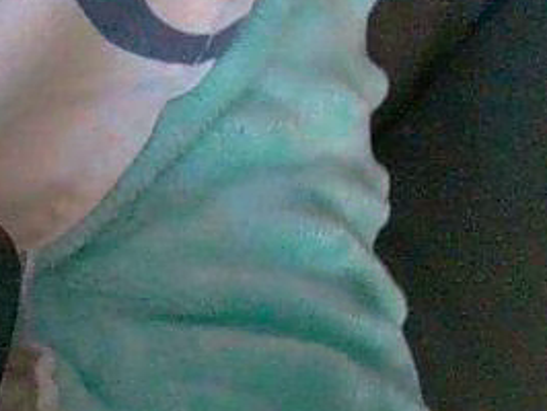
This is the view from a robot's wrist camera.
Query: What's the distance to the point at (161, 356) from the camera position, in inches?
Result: Around 4.3 inches.
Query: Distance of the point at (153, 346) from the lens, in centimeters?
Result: Around 11.1 centimeters.
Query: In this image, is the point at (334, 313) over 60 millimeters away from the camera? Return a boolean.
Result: True
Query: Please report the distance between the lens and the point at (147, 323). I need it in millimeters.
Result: Around 113 millimeters.
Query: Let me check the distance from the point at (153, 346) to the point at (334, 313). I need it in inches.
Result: Around 1.2 inches.
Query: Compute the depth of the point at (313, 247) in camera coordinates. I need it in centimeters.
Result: Around 13.4 centimeters.
